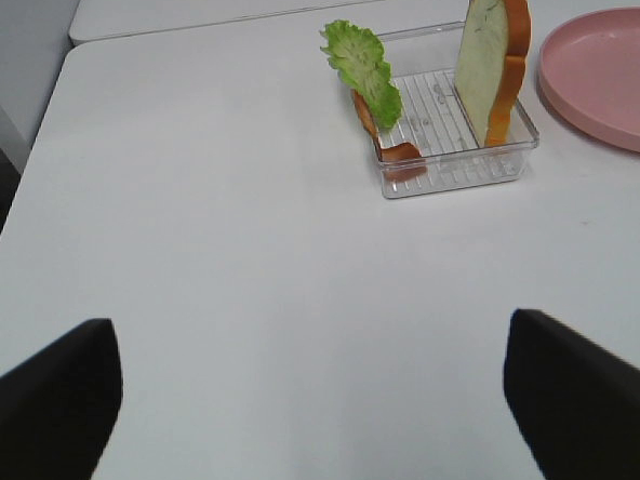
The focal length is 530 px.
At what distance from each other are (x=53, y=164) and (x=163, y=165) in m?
0.116

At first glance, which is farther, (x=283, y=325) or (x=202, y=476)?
(x=283, y=325)

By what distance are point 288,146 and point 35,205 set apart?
0.246 metres

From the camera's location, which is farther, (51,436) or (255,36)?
(255,36)

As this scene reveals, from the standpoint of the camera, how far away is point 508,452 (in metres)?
0.338

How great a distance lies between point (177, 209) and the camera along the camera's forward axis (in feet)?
1.588

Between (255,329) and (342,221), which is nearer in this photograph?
(255,329)

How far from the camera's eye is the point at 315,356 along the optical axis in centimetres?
38.6

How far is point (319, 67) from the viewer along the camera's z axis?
0.600 m

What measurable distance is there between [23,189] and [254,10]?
0.368 meters

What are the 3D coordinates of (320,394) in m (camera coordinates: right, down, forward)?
(0.000, 0.104, 0.369)

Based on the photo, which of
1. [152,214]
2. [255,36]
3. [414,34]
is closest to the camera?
[152,214]

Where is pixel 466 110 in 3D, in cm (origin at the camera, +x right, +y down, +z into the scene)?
(14.5, -12.8, 52.6)

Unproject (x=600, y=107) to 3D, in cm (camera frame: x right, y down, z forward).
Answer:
(26.7, -12.7, 51.3)

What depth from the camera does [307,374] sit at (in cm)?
37.8

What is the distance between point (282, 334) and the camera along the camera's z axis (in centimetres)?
39.8

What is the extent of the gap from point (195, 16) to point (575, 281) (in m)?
0.561

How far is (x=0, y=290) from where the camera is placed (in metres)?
0.444

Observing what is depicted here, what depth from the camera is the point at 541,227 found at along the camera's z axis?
440mm

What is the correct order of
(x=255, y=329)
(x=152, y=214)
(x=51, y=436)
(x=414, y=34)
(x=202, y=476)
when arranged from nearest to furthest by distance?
(x=51, y=436) → (x=202, y=476) → (x=255, y=329) → (x=152, y=214) → (x=414, y=34)

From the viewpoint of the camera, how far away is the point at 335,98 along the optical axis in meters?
0.564

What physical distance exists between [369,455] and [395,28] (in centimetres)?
49.1

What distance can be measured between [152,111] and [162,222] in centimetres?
16.5
